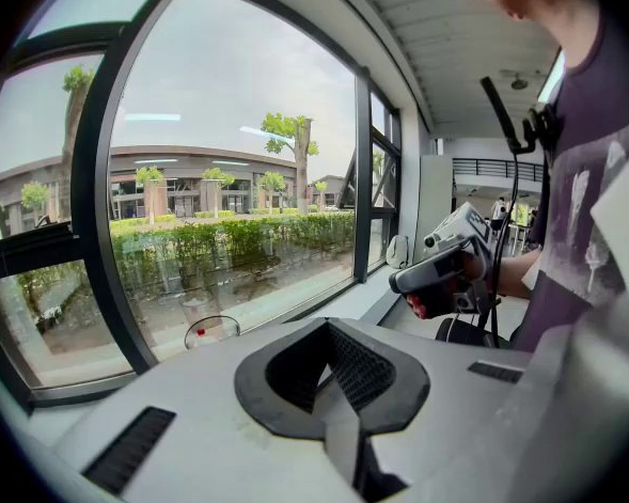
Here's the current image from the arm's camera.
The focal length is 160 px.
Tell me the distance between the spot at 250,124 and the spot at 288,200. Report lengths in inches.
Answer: about 18.9in
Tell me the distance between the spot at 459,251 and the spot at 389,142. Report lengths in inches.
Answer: about 68.2in
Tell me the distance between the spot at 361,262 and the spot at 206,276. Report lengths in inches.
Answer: about 43.9in
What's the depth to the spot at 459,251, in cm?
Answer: about 16.2cm
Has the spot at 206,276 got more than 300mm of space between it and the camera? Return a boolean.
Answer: true
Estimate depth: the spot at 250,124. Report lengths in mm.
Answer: about 682mm
